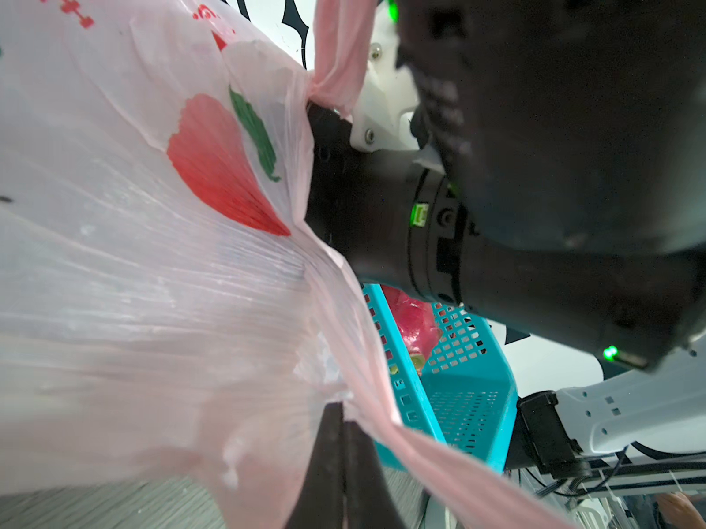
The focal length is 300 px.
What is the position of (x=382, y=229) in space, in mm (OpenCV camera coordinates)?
(11, -13, 114)

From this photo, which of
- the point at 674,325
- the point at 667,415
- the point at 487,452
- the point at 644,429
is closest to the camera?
the point at 674,325

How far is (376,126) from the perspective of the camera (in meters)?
0.129

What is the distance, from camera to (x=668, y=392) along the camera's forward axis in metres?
0.301

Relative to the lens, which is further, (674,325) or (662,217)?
(674,325)

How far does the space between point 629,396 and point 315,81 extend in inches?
16.62

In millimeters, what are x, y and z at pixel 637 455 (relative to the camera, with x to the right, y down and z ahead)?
(569, 359, 632)

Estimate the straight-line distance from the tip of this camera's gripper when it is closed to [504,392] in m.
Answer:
0.335

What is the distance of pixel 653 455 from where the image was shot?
0.615 metres

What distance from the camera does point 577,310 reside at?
0.272 ft

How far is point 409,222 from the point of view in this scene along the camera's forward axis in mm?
106

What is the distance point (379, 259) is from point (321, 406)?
9.1cm

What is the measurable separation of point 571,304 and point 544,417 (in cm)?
41.6

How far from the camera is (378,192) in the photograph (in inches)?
4.53

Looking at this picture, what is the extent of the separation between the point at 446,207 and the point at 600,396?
387 mm

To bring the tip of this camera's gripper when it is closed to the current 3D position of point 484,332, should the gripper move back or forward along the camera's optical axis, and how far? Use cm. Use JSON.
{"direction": "forward", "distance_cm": 31.8}

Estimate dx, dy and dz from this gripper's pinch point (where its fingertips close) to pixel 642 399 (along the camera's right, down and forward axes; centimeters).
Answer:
(29.8, 8.1, 22.2)

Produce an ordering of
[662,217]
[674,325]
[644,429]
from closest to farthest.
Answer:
[662,217]
[674,325]
[644,429]

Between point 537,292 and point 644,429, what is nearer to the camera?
point 537,292

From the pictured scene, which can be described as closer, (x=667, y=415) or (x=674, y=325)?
(x=674, y=325)

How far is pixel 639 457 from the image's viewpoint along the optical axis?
24.69 inches

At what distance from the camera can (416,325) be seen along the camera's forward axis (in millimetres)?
298

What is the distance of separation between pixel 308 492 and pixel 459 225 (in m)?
0.079

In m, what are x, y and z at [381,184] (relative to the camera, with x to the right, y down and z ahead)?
(0.011, -0.030, 0.115)

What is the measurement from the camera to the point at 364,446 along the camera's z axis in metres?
0.075

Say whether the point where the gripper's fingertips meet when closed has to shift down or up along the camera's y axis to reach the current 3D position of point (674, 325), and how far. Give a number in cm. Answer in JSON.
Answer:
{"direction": "up", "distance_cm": 3.4}

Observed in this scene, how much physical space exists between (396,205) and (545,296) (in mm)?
53
